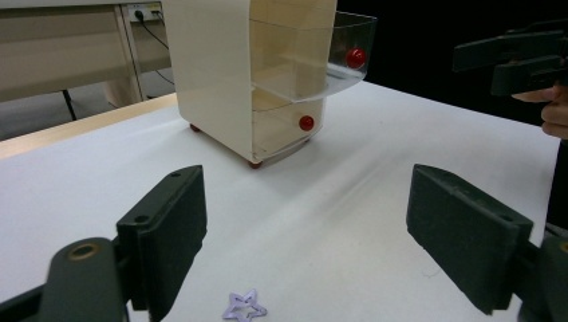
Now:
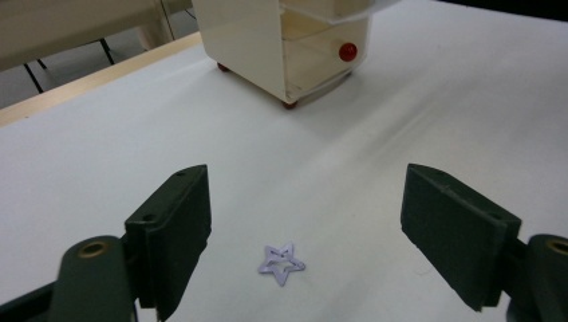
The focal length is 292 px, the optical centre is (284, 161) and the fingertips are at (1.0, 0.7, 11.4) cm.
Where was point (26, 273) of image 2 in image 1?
out of view
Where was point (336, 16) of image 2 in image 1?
[298, 97]
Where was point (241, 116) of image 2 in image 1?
[210, 173]
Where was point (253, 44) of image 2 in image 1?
[226, 111]
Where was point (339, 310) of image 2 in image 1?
out of view
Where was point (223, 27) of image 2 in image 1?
[198, 92]
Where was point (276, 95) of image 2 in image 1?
[243, 156]
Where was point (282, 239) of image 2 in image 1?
[245, 287]
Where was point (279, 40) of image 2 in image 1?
[249, 110]
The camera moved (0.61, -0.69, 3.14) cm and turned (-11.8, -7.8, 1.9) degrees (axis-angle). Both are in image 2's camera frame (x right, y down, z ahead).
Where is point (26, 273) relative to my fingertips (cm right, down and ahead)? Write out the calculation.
Match in image 1: out of view, so can't triangulate
Depth by eye ≈ 20.4 cm
Right of the camera ≈ -18.2 cm
Down from the camera ≈ 7.9 cm
Offset = (right, down, depth) - fingertips = (-18.2, 7.9, 20.4) - (1.0, 0.7, 11.4) = (-19.2, 7.2, 9.0) cm
Between the fingers? no
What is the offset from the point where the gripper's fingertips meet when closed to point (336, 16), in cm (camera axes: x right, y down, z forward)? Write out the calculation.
Match in image 1: (298, 97)
Lens distortion: small
With the camera's turn undone = (298, 97) rotated by (11.8, 7.8, -1.9) degrees = (338, 27)
Disparity in y = 27 - 16 = 11 px
Pixels from centre = 27 - 161 = -134 px
Depth = (focal length × move down - pixels from centre × move ahead) / disparity = (292 × (-0.69) - (-134) × 3.14) / 11 = (-201.48 - (-420.76)) / 11 = 219.28 / 11 = 19.9 cm
Right of the camera = (x - centre x) × depth / focal length = (336 - 284) × 19.9 / 292 = 3.5 cm
Down from the camera = (y - centre y) × depth / focal length = (16 - 161) × 19.9 / 292 = -9.9 cm
Offset = (right, down, depth) - fingertips = (3.5, -9.9, 19.9) - (1.0, 0.7, 11.4) = (2.5, -10.6, 8.5) cm
Between the fingers? no
